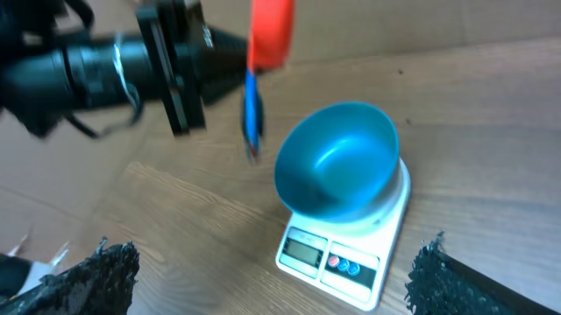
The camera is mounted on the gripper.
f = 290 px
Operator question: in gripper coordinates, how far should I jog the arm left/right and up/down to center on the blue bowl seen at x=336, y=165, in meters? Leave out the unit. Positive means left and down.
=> (-0.083, 0.117)
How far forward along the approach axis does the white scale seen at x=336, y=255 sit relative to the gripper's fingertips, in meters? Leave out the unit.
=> 0.212
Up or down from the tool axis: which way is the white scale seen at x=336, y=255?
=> down
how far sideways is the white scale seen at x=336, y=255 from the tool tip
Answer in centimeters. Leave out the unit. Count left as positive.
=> -7.4
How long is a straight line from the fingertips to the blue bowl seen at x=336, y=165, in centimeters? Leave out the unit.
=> 33.9
